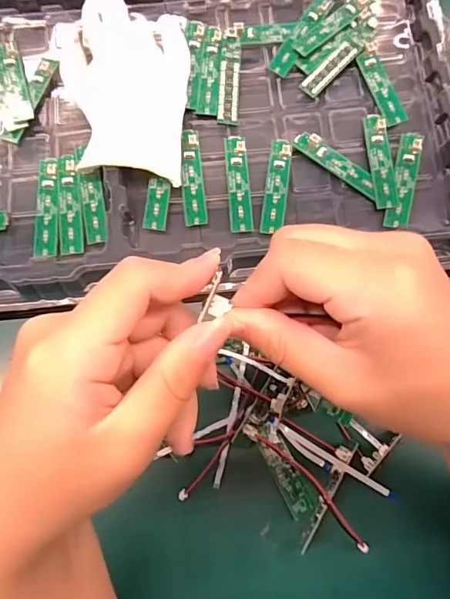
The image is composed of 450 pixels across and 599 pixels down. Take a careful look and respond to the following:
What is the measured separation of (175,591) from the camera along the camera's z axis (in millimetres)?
331

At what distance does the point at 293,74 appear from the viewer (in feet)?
1.254

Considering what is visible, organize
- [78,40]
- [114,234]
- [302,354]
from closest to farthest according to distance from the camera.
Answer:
1. [302,354]
2. [114,234]
3. [78,40]

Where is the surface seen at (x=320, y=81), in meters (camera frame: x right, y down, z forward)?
(0.082, -0.186, 0.377)

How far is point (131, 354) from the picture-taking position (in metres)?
0.171

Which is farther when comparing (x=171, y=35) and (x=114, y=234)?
(x=171, y=35)

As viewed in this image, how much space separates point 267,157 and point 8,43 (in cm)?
24.9

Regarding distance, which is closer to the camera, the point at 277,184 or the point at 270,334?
the point at 270,334

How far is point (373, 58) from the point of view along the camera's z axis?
14.73 inches

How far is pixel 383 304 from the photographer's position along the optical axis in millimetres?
136

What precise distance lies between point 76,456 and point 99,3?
14.57 inches

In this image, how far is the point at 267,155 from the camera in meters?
0.363

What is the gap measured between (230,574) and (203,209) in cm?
28.2

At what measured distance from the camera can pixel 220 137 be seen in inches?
14.64

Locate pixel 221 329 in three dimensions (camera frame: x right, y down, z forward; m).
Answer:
(-0.001, 0.011, 0.158)

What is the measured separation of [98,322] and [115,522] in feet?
0.841

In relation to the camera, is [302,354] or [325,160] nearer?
[302,354]

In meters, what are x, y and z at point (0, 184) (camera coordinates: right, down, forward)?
(-0.184, -0.094, 0.362)

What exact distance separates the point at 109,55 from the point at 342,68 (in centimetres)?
19.5

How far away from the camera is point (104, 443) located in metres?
0.141

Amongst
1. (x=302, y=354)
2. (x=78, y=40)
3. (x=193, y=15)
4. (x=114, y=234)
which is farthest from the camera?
(x=193, y=15)

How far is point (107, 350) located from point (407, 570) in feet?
0.992

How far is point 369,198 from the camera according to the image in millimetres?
350
